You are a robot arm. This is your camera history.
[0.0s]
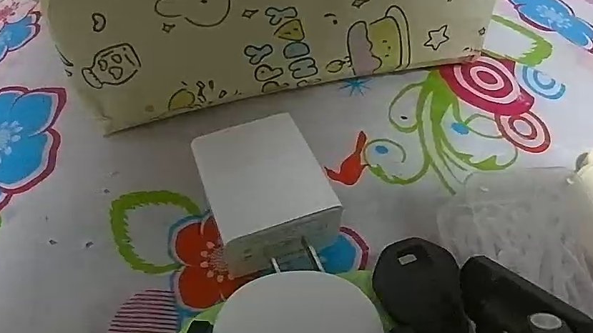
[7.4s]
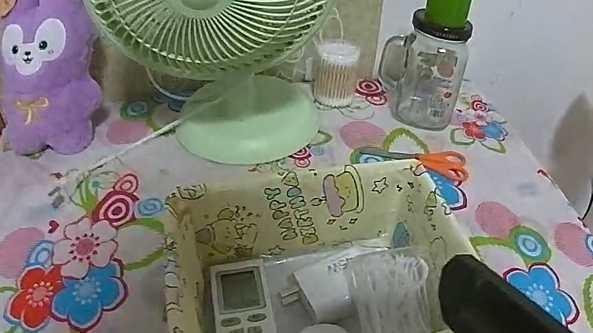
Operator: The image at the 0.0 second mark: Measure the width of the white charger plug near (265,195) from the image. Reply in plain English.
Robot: Close to 3.9 cm.
